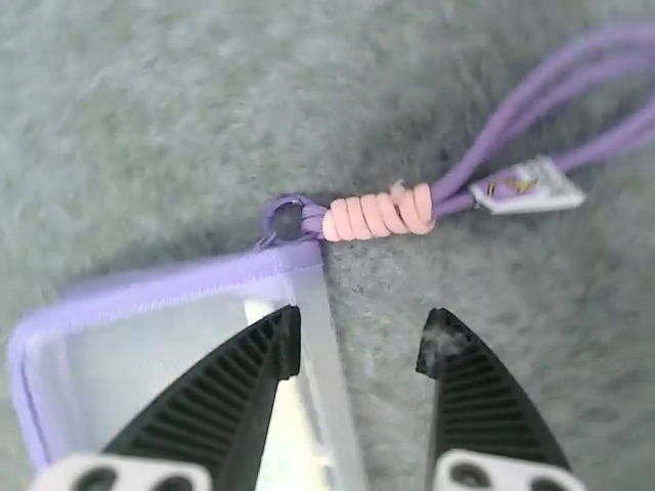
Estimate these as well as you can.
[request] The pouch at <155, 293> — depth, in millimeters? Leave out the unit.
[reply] 165
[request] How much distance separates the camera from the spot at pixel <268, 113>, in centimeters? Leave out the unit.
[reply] 18.9
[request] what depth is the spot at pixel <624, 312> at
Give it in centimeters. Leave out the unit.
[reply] 16.8
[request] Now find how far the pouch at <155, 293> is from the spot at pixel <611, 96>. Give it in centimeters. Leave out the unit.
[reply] 18.1
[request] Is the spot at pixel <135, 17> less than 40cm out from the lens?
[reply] Yes.
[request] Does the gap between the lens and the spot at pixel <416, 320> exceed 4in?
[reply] Yes.
